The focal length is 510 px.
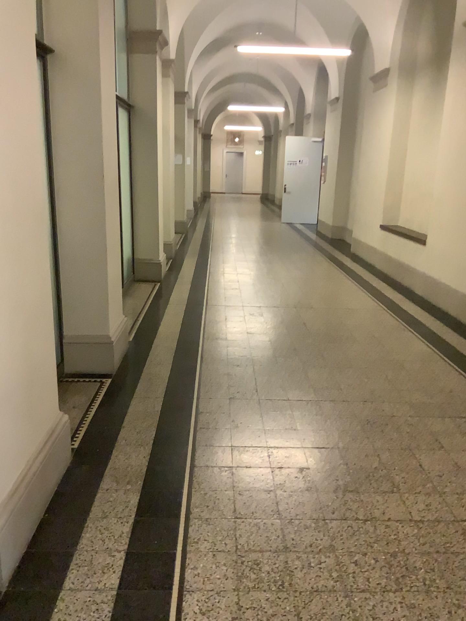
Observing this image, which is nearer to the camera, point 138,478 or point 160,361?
point 138,478

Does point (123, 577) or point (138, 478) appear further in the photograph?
point (138, 478)

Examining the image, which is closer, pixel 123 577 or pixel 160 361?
pixel 123 577

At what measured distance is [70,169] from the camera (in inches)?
137

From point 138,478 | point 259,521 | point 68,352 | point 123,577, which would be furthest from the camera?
point 68,352

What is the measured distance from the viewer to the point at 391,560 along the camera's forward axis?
2057mm

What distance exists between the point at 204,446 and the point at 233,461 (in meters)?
0.21

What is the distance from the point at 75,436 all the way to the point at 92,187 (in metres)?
1.67

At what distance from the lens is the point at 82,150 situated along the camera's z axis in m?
3.45

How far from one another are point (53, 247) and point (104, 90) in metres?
1.11

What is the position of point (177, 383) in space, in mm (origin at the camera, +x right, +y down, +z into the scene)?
(-387, 562, 3633)

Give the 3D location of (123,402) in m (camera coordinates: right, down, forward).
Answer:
(-0.70, 0.64, 3.34)

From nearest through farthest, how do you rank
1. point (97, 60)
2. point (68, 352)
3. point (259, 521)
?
point (259, 521)
point (97, 60)
point (68, 352)

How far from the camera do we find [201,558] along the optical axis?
6.65ft

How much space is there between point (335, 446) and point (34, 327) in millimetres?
1736

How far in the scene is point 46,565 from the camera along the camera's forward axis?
6.42 feet

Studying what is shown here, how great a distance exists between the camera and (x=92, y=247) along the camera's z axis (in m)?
3.60

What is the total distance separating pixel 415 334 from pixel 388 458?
218cm

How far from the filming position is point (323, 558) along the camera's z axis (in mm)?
2053

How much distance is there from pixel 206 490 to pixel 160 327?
242 centimetres

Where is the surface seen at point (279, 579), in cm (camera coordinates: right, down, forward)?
(18, 103, 193)

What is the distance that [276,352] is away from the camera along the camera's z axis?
4.27 metres

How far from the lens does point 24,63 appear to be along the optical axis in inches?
76.0
